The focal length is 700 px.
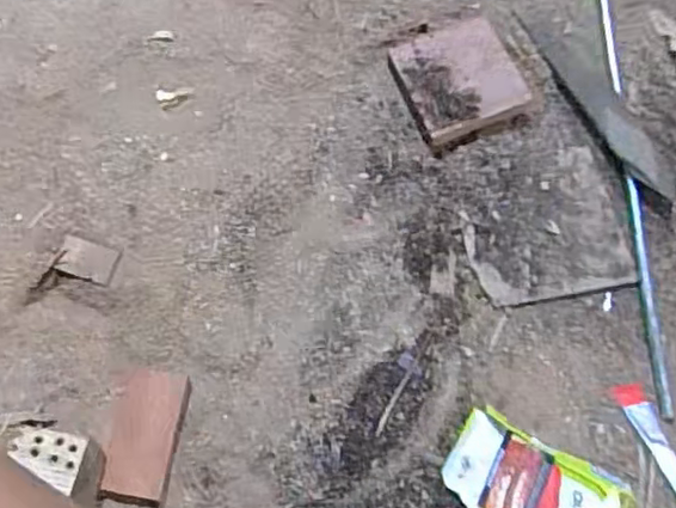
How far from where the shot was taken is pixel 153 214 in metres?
0.478

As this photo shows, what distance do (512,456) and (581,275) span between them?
0.451 ft

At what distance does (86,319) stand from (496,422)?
0.269m

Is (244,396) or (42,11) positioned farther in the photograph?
(42,11)

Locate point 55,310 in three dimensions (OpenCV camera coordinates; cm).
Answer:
(-18.4, 3.7, 44.7)

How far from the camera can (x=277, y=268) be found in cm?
47.5

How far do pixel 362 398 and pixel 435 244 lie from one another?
11.8 centimetres

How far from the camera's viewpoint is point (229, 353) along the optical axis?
448 mm

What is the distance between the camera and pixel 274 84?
531mm

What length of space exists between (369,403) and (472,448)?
0.068 metres

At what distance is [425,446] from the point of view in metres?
0.434

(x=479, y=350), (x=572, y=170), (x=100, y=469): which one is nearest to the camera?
(x=100, y=469)

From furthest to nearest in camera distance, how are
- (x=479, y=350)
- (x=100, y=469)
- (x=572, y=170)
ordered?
(x=572, y=170)
(x=479, y=350)
(x=100, y=469)

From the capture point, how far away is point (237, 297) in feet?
1.525

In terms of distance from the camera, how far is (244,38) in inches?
21.35

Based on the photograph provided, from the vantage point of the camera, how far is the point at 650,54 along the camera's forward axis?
1.811ft

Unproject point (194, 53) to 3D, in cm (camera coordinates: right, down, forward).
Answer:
(-11.0, -15.2, 53.5)

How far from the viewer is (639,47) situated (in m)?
0.553

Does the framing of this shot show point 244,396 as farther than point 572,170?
No

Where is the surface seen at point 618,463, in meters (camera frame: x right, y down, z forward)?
(0.173, 0.130, 0.442)

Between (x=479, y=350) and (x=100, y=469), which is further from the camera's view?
(x=479, y=350)

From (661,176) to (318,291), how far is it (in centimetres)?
25.9

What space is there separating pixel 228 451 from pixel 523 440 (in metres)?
0.179
